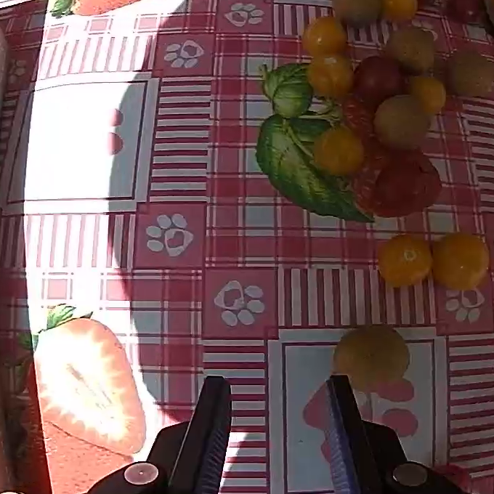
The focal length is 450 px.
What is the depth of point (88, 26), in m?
0.199
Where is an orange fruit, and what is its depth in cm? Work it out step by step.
Pixel: (402, 258)
Edge pixels: (405, 234), (405, 286)
Span in the image = 286 − 234 = 52 px
True span ≈ 2.1 cm
Depth = focal length × true span / span in the image = 450 × 2.1 / 52 = 18.2 cm
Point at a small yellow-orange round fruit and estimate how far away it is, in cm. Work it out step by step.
Pixel: (459, 254)
Edge pixels: (459, 290), (461, 233)
Span in the image = √((461 − 459)² + (290 − 233)²) = 57 px
True span ≈ 2.3 cm
Depth = focal length × true span / span in the image = 450 × 2.3 / 57 = 18.2 cm
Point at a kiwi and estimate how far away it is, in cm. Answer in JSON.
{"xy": [410, 44], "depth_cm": 18.9}
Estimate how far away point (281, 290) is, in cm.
18.1
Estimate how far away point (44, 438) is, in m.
0.162
